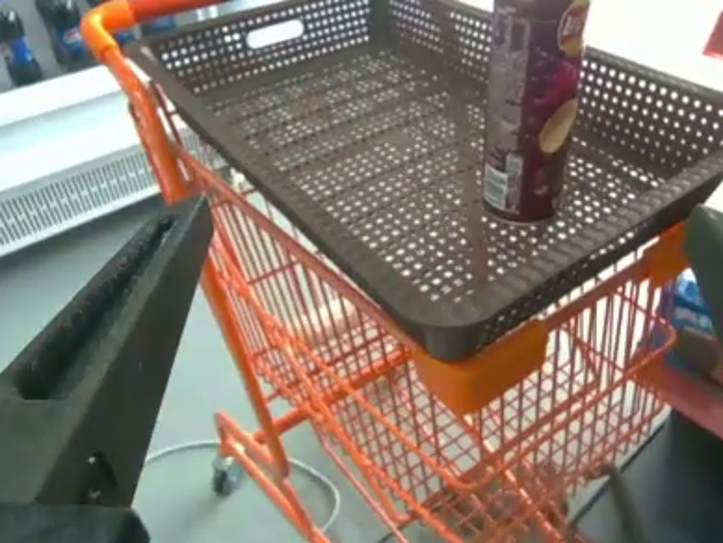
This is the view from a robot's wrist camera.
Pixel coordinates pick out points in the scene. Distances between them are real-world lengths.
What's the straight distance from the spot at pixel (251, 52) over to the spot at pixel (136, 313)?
approximately 644 mm
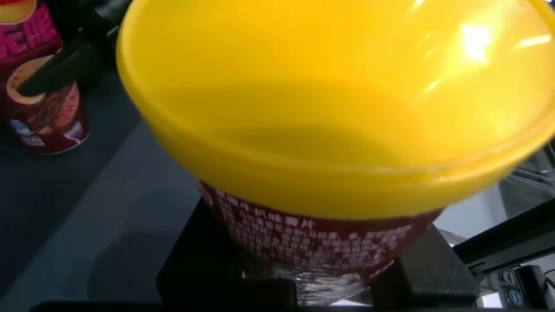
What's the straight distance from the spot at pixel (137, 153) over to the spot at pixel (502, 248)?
approximately 382 mm
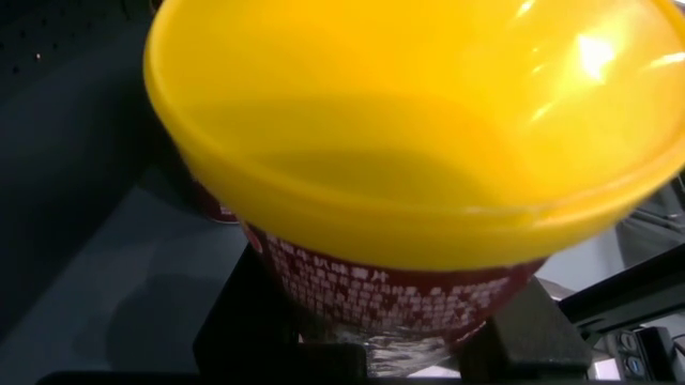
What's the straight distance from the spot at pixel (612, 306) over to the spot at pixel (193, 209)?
approximately 351 mm
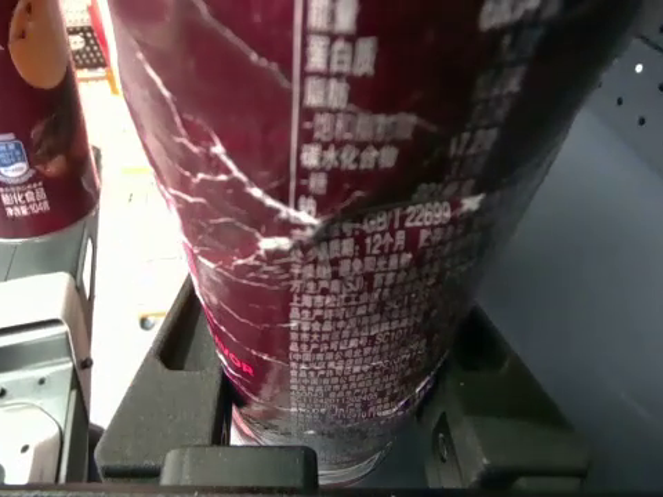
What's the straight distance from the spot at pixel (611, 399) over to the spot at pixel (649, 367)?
approximately 31 mm
